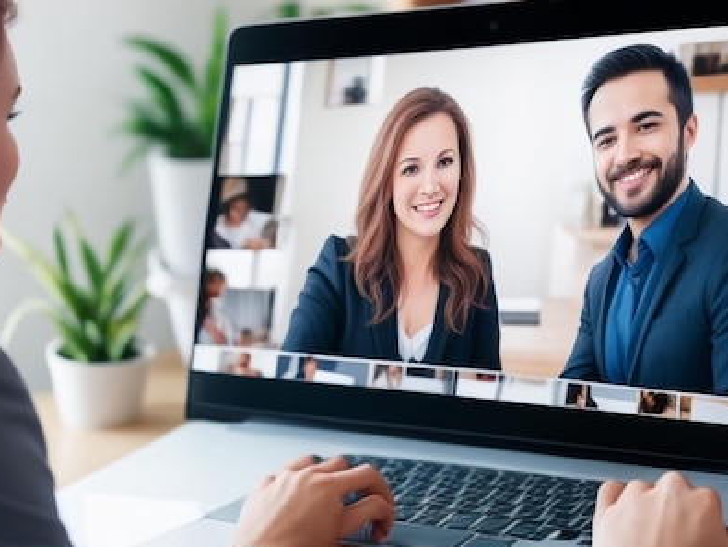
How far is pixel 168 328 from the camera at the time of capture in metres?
2.16

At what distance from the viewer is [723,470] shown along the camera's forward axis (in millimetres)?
1152

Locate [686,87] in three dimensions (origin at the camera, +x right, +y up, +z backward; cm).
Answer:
(24, 14, -114)

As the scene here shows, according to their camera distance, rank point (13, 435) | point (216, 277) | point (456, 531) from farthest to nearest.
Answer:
point (216, 277) > point (456, 531) > point (13, 435)

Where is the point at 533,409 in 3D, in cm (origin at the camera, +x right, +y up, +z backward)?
(14, -11, -122)

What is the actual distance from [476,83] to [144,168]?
97 centimetres

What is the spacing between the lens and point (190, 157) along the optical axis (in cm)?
192

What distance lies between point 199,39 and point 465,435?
1.04 m

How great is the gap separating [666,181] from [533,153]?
118 mm

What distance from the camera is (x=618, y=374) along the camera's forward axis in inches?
46.1

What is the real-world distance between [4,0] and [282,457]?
0.51m

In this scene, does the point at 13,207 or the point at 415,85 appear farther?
the point at 13,207

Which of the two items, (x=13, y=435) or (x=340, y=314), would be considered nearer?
(x=13, y=435)

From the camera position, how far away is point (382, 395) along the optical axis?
4.20 ft

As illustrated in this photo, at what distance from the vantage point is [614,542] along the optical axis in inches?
35.1

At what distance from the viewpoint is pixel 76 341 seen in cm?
157

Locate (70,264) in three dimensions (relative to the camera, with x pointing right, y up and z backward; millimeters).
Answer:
(-386, 12, -1980)

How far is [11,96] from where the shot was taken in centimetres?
97

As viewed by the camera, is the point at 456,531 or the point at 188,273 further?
the point at 188,273

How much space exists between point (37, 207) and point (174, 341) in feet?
1.04

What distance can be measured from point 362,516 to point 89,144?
3.56ft

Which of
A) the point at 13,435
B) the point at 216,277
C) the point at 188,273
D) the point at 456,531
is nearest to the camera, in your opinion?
the point at 13,435

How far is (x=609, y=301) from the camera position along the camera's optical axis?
3.81ft
